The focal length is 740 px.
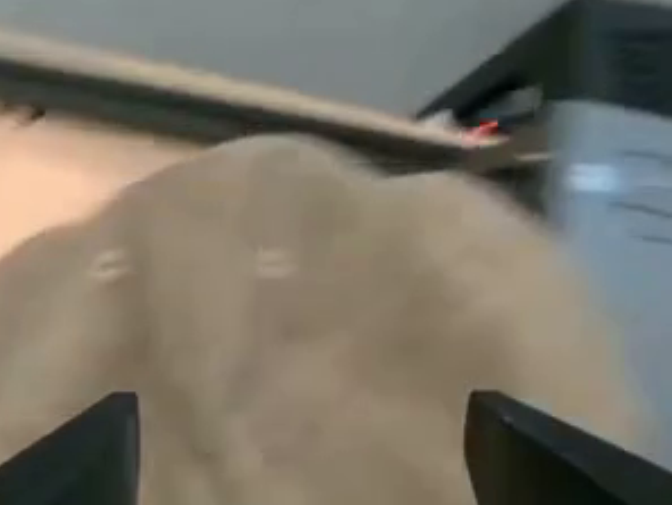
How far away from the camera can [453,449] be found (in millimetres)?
199

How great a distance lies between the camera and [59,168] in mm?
325

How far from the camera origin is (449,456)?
0.199 metres

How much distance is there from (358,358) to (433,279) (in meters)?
0.030

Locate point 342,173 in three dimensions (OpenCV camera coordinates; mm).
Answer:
(1, -22, 210)

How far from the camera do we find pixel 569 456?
8.4cm

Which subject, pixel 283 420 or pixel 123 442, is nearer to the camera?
pixel 123 442

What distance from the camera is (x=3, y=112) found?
1.054 ft

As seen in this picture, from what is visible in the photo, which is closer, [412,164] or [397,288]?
[397,288]

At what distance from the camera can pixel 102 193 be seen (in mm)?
329

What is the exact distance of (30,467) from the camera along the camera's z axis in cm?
7.4

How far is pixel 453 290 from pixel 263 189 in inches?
2.34

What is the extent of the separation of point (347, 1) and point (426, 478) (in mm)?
1039

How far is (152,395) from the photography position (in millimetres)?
205

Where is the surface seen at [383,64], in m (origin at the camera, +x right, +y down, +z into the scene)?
(0.066, -0.282, 1.139)

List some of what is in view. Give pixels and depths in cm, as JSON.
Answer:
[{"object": "hat", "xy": [293, 327], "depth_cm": 20.7}]

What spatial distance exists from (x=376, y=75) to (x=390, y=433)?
98.3 cm

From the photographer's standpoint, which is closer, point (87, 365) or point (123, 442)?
point (123, 442)
